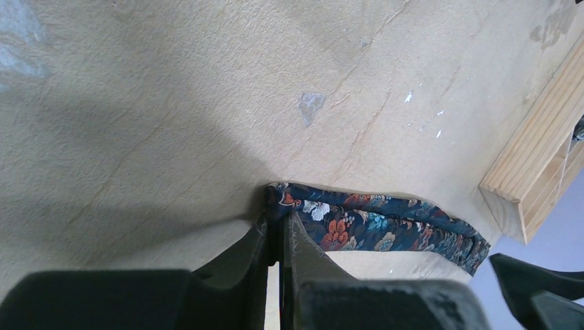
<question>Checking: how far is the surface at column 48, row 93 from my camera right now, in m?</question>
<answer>~0.082 meters</answer>
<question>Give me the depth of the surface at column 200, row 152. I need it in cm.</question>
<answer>~11.9 centimeters</answer>
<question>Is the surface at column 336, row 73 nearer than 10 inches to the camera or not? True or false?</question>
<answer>True</answer>
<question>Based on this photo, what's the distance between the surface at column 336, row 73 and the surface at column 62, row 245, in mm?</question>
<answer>~132 millimeters</answer>
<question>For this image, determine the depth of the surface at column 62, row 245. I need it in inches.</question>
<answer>~4.0 inches</answer>
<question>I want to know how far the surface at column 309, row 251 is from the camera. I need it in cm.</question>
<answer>~9.4 centimeters</answer>
